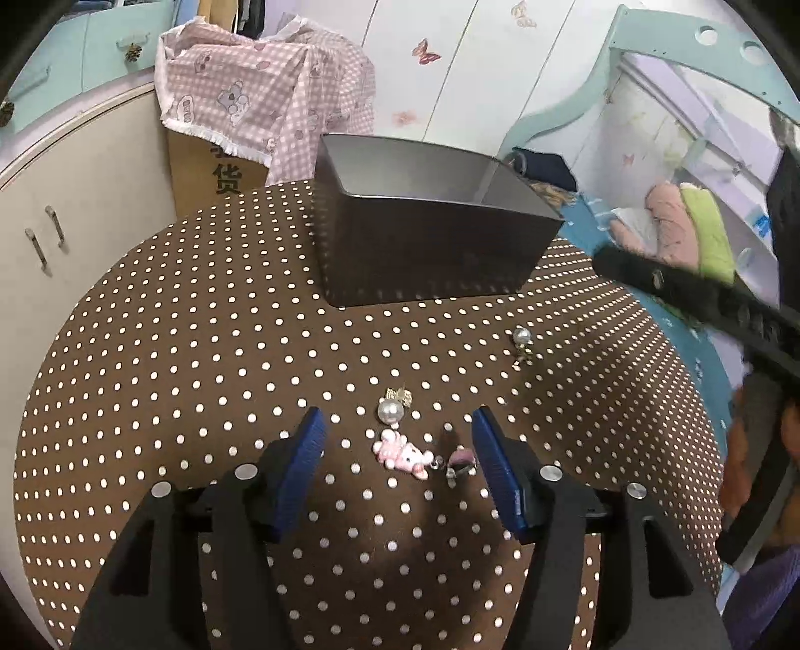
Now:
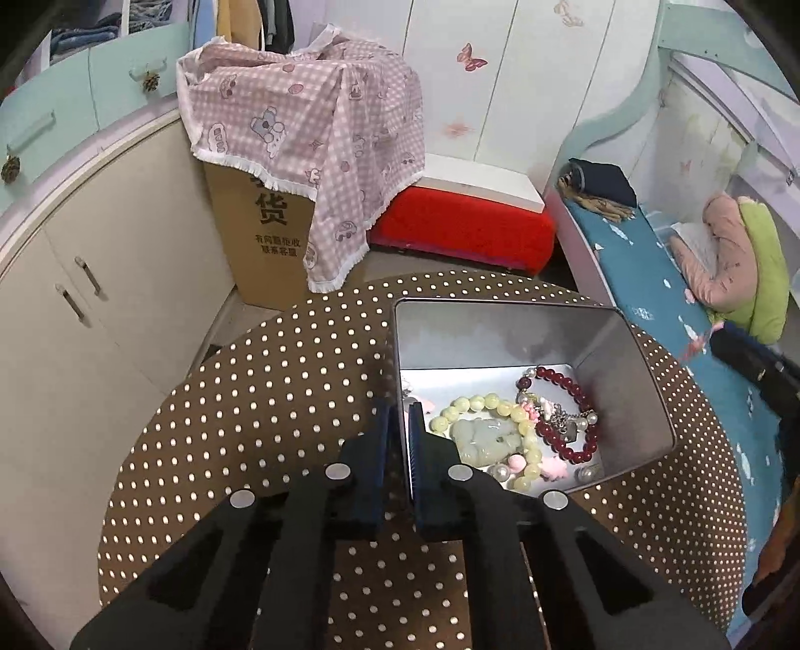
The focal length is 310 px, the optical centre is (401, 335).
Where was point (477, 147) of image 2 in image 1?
[424, 136]
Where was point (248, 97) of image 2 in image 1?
[219, 72]
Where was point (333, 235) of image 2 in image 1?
hidden
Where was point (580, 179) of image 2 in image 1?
[522, 166]
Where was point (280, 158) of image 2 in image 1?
[241, 126]
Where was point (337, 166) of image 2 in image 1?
[292, 134]
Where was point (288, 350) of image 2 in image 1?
[246, 211]
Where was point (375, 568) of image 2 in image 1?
[307, 357]
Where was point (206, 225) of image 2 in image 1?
[164, 195]
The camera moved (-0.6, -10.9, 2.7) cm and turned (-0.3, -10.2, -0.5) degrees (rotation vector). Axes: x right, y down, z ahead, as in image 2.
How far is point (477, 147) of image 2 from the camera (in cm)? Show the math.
In image 1: (424, 136)
Lens distortion: too large to triangulate
Depth by eye: about 120.0 cm
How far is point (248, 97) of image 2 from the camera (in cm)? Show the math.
In image 1: (219, 72)
Lens distortion: too large to triangulate
Depth by eye: about 47.9 cm
